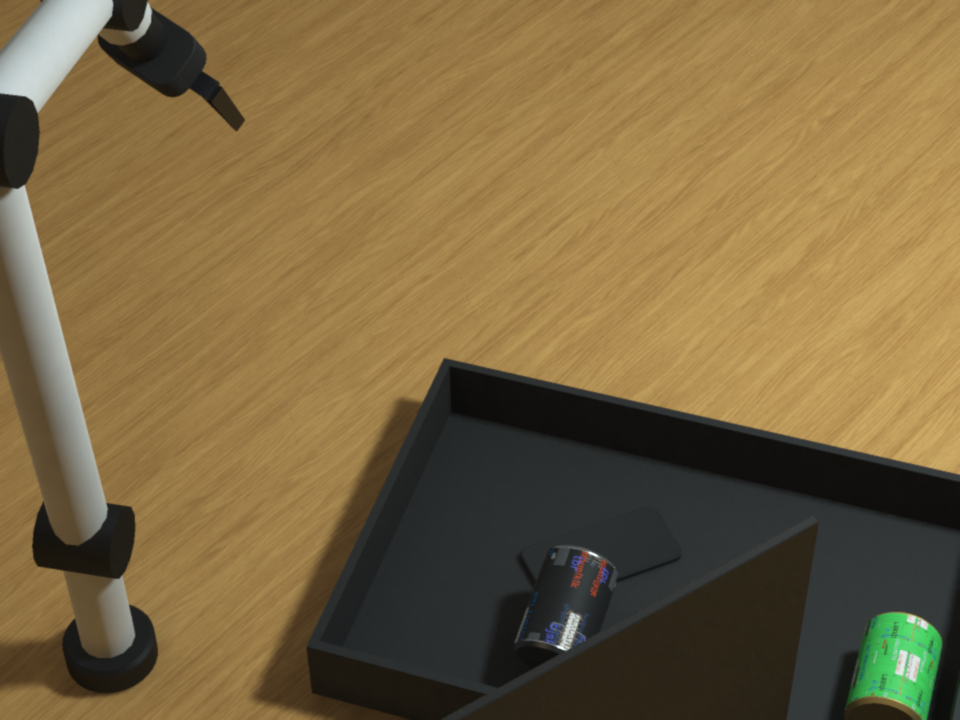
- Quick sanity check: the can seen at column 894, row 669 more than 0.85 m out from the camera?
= Yes.
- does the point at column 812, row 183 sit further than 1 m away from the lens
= Yes.
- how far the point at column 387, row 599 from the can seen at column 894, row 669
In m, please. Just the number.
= 0.50
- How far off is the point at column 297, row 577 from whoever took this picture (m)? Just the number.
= 2.08
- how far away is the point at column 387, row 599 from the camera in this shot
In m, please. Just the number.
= 2.05
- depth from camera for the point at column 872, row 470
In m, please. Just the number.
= 2.09
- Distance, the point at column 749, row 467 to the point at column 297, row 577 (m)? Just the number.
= 0.48
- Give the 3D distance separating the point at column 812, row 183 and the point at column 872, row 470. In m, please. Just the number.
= 0.53
